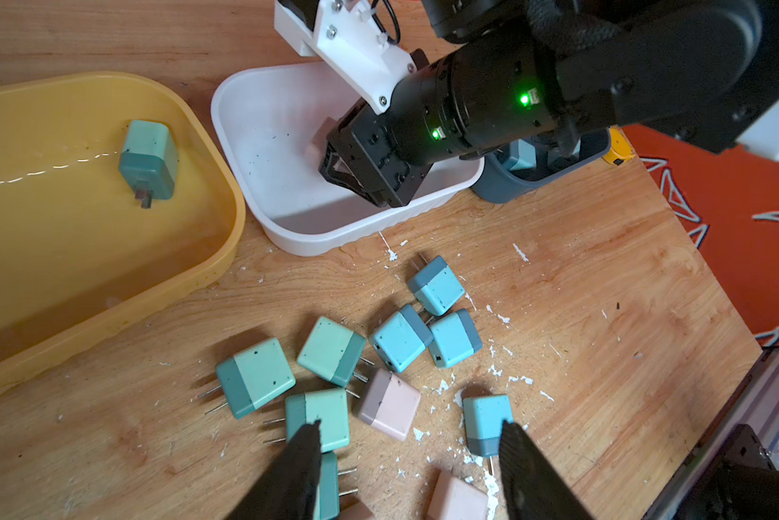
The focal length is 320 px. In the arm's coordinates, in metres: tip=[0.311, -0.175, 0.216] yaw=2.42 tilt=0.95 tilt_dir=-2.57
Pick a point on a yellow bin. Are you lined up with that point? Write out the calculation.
Yellow bin: at (65, 263)
Spot straight below the gripper: (322, 421)
Gap right in the picture ≈ -0.201 m
Gap up in the picture ≈ 0.101 m
Picture right, in the arm's axes = (cos(yaw), sin(yaw)) = (cos(2.42), sin(2.42)) = (-0.751, 0.661)
Picture up, in the arm's axes = (-sin(yaw), cos(yaw)) = (-0.661, -0.751)
Move = gap right × picture right + gap up × picture up = -0.201 × (-0.751, 0.661) + 0.101 × (-0.661, -0.751) = (0.084, -0.209) m
Goal = tip + move = (0.311, -0.175) + (0.084, -0.209) = (0.395, -0.384) m
Distance to move = √(0.084² + (-0.209)²) = 0.225 m
Lined up (within 0.02 m)? 0.225 ≥ 0.02, so no
